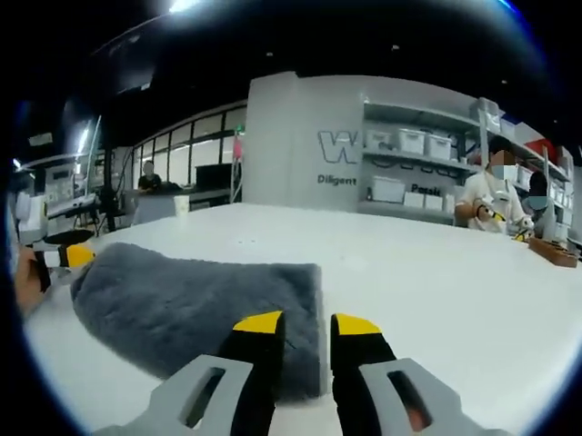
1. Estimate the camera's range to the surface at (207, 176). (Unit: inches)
about 140 in
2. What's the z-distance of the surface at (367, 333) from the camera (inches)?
about 3 in
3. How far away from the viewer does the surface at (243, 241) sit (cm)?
about 45 cm
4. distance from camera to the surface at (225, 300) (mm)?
about 174 mm
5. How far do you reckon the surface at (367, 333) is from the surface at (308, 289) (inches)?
about 5 in
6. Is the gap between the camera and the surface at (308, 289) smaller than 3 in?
no
